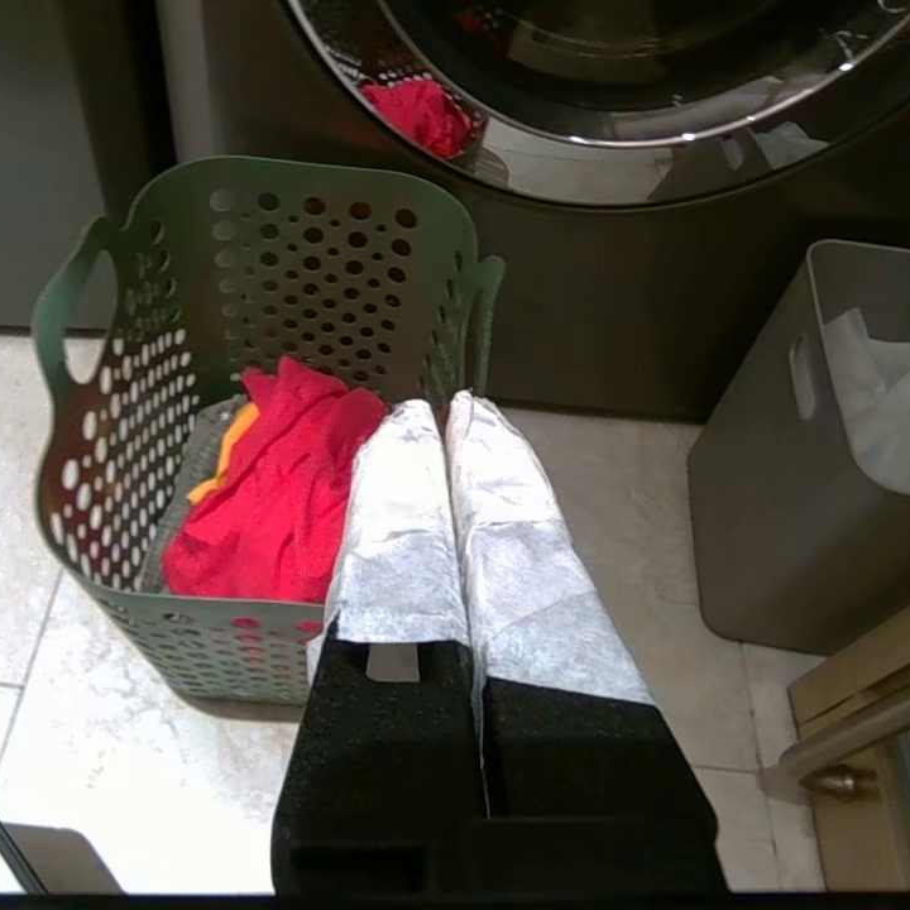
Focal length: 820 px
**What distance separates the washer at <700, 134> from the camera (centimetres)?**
63 centimetres.

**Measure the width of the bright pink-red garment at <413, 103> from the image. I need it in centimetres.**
5 centimetres.

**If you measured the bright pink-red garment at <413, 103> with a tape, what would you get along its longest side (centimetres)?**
7 centimetres.

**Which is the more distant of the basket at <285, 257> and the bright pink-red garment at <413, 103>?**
The basket.

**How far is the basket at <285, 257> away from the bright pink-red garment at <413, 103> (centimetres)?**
19 centimetres.

